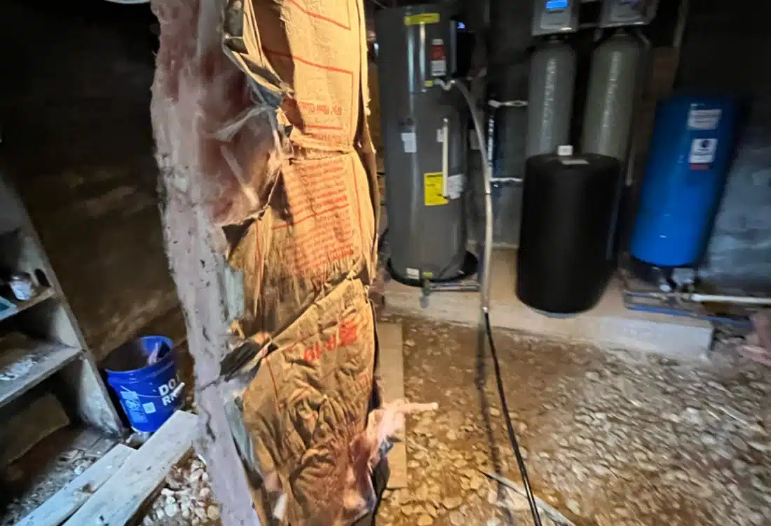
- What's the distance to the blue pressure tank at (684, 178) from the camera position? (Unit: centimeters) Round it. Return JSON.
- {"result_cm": 253}
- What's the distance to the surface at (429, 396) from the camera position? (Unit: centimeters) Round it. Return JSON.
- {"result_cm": 240}
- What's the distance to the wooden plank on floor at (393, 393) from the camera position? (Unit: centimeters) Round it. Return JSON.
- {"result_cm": 236}
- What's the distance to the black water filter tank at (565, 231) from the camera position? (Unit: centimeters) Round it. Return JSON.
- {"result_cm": 247}
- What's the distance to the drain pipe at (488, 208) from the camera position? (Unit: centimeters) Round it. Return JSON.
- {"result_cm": 249}
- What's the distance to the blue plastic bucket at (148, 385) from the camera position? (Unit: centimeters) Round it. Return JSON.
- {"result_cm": 215}
